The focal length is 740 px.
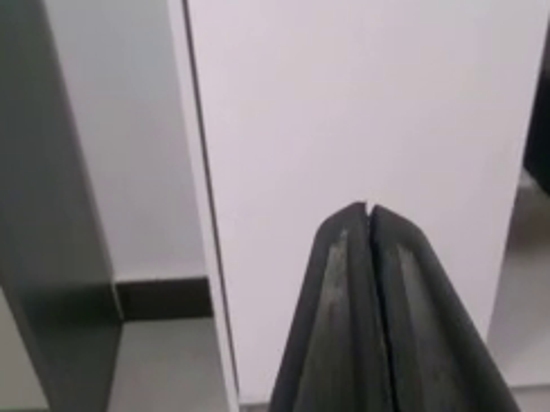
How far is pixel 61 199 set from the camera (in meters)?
0.751

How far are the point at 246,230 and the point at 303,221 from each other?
45mm

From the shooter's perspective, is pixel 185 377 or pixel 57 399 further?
pixel 185 377

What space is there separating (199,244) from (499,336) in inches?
14.50

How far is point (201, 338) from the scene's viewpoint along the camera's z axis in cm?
92.0

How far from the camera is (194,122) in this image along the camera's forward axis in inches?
20.63

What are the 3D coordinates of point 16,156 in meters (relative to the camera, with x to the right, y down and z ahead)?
(-0.220, -0.041, 0.645)

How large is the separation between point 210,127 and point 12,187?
20.6cm

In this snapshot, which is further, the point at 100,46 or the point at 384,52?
the point at 100,46

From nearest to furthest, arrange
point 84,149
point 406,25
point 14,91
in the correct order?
1. point 406,25
2. point 14,91
3. point 84,149

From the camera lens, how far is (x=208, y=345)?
2.997 feet

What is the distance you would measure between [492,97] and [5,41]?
39.9 cm

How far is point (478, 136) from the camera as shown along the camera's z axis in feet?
1.749

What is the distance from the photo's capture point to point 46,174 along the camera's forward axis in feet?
2.335

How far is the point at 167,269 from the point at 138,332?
95 millimetres

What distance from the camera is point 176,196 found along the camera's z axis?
0.855m

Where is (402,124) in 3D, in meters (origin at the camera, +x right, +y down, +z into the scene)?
(0.091, -0.057, 0.528)

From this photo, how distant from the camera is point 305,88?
51.1 cm

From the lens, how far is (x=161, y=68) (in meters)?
0.768

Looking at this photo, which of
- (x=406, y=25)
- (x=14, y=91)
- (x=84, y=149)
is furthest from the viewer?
(x=84, y=149)

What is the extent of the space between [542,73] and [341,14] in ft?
1.030

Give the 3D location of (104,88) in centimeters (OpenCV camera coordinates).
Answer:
(-17.5, -11.9, 78.0)

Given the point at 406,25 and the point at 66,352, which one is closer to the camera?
the point at 406,25
